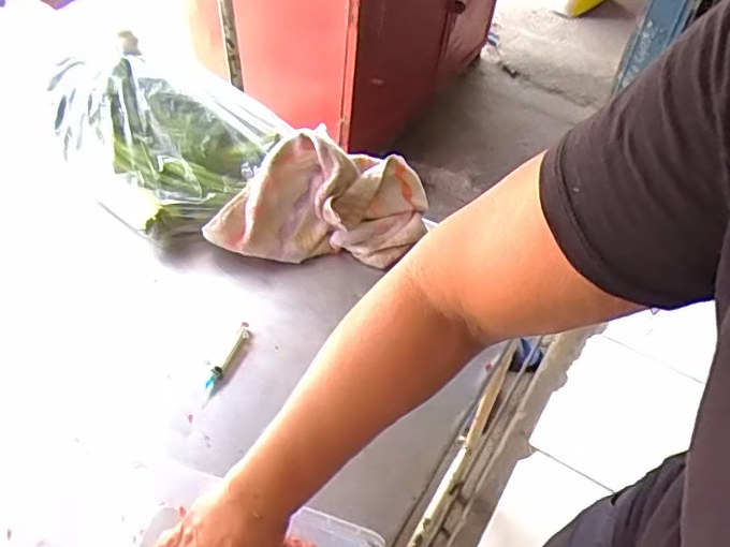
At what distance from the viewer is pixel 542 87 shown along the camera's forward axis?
2.248 metres

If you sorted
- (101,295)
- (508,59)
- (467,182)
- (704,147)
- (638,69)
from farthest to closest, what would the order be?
(508,59) → (467,182) → (638,69) → (101,295) → (704,147)

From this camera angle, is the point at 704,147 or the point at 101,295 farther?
the point at 101,295

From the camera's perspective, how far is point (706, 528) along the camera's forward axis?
0.235 metres

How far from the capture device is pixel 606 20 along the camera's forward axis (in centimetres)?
245.6

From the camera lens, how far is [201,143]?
799 mm

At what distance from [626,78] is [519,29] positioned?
118.6cm

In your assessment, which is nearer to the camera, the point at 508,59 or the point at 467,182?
the point at 467,182

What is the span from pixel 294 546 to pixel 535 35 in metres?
2.298

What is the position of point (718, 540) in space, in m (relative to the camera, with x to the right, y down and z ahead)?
(0.134, 0.101, 0.227)

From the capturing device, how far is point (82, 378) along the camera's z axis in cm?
67.4

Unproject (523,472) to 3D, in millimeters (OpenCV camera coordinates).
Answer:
(342, 430, 1296)

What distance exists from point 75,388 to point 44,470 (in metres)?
0.092

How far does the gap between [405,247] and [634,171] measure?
56.0 cm

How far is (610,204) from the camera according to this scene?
25.9 cm

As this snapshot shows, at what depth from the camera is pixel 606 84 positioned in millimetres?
2291

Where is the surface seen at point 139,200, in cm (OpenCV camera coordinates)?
(-29.2, -9.5, 77.6)

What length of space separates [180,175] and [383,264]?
0.294 meters

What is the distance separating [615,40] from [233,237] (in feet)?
7.526

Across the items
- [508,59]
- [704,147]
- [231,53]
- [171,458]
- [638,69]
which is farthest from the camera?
[508,59]

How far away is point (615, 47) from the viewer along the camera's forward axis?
2453mm

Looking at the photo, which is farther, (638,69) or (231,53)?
(638,69)

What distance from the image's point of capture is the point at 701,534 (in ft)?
0.784
